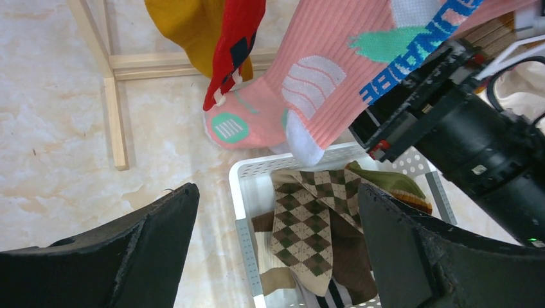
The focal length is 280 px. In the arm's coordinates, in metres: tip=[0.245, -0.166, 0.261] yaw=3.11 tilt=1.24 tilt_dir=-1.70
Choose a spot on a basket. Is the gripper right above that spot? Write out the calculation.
Basket: pixel (239, 200)
Going straight down, the gripper lands at: (226, 230)
Error right in the image ≈ 0.005 m
Error up in the image ≈ 0.026 m
Image right, in the arm's axes = (cos(yaw), sin(yaw)) = (cos(3.11), sin(3.11)) = (-1.000, 0.032)
Image up, in the arm's axes = (-sin(yaw), cos(yaw)) = (-0.032, -1.000)
Move = error right × image right + error up × image up = 0.005 × (-1.000, 0.032) + 0.026 × (-0.032, -1.000) = (-0.006, -0.026) m
New position = tip + move = (0.245, -0.166) + (-0.006, -0.026) = (0.239, -0.192) m
Distance to move = √((-0.006)² + (-0.026)²) = 0.027 m
Lined up (within 0.02 m)? 0.027 ≥ 0.02, so no
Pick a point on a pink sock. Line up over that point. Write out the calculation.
Pink sock: pixel (335, 84)
Going straight down, the gripper lands at: (226, 230)
Error right in the image ≈ 0.038 m
Error up in the image ≈ 0.070 m
Image right, in the arm's axes = (cos(yaw), sin(yaw)) = (cos(3.11), sin(3.11)) = (-1.000, 0.032)
Image up, in the arm's axes = (-sin(yaw), cos(yaw)) = (-0.032, -1.000)
Move = error right × image right + error up × image up = 0.038 × (-1.000, 0.032) + 0.070 × (-0.032, -1.000) = (-0.040, -0.069) m
New position = tip + move = (0.245, -0.166) + (-0.040, -0.069) = (0.205, -0.235) m
Distance to move = √((-0.040)² + (-0.069)²) = 0.080 m
Lined up before moving (within 0.02 m)? 0.080 ≥ 0.02, so no
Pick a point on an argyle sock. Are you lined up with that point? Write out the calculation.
Argyle sock: pixel (309, 224)
Going straight down, the gripper lands at: (226, 230)
Error right in the image ≈ 0.102 m
Error up in the image ≈ 0.006 m
Image right, in the arm's axes = (cos(yaw), sin(yaw)) = (cos(3.11), sin(3.11)) = (-1.000, 0.032)
Image up, in the arm's axes = (-sin(yaw), cos(yaw)) = (-0.032, -1.000)
Move = error right × image right + error up × image up = 0.102 × (-1.000, 0.032) + 0.006 × (-0.032, -1.000) = (-0.102, -0.003) m
New position = tip + move = (0.245, -0.166) + (-0.102, -0.003) = (0.143, -0.169) m
Distance to move = √((-0.102)² + (-0.003)²) = 0.102 m
Lined up (within 0.02 m)? 0.102 ≥ 0.02, so no
